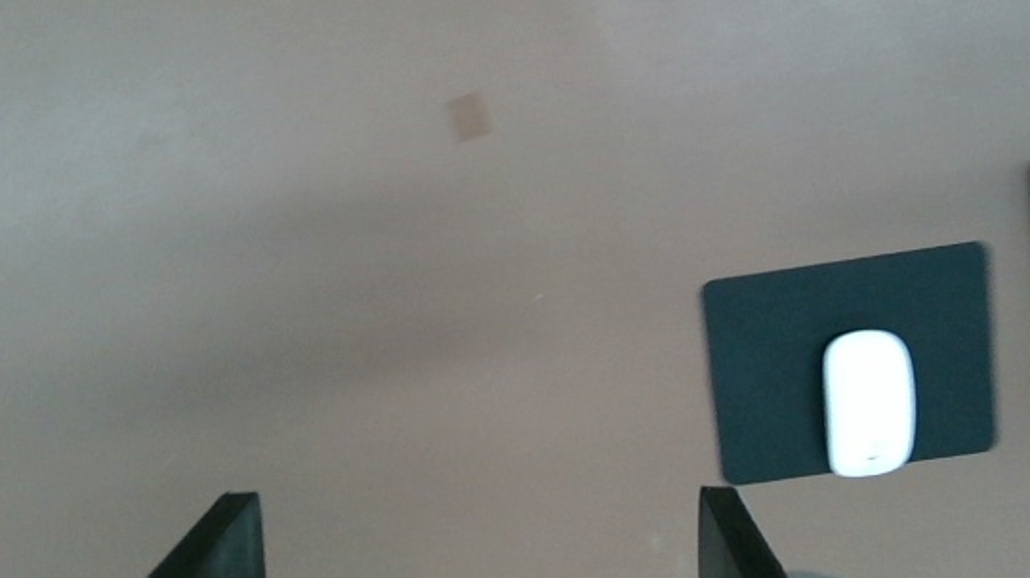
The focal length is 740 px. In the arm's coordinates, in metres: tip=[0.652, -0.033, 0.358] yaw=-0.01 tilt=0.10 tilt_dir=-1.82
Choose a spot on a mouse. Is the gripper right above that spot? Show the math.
Mouse: pixel (865, 367)
Spot straight below the gripper: (527, 216)
Gap right in the image ~ 0.238 m
Gap up in the image ~ -0.111 m
Image right, in the arm's axes = (cos(yaw), sin(yaw)) = (cos(-0.01), sin(-0.01)) = (1.000, -0.010)
Image up, in the arm's axes = (-sin(yaw), cos(yaw)) = (0.010, 1.000)
Move = gap right * image right + gap up * image up = 0.238 * (1.000, -0.010) + (-0.111) * (0.010, 1.000) = (0.237, -0.113) m
Goal = tip + move = (0.652, -0.033) + (0.237, -0.113) = (0.889, -0.146) m
Distance to move = sqrt(0.237**2 + (-0.113)**2) = 0.263 m
Lined up (within 0.02 m)? 0.263 >= 0.02, so no
